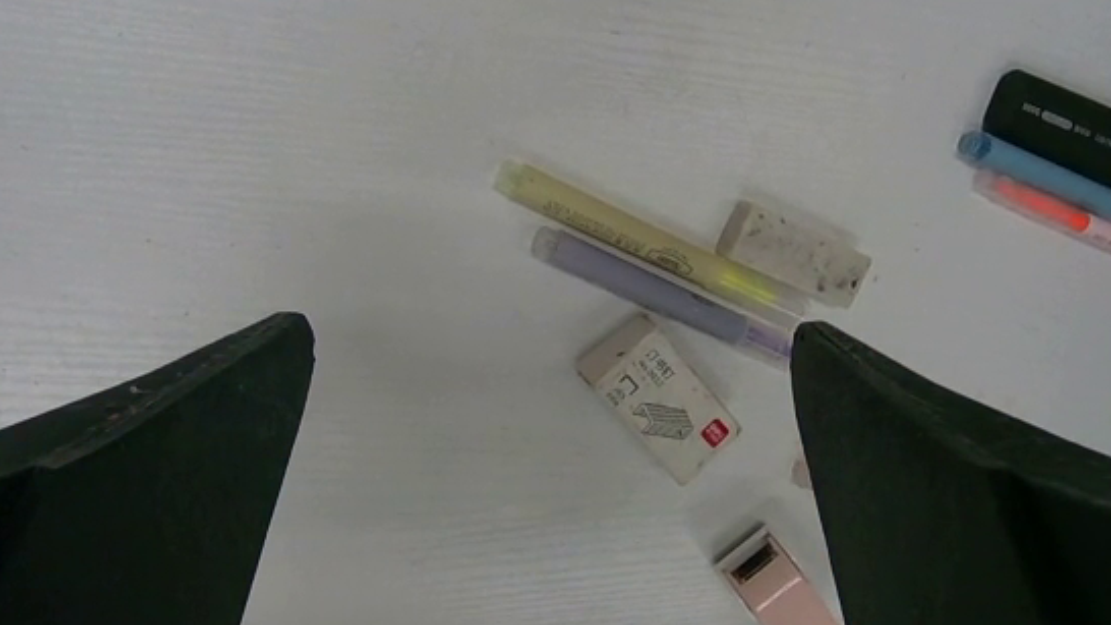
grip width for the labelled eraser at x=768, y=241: 2.1 centimeters.
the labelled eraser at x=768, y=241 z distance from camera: 26.8 centimeters.
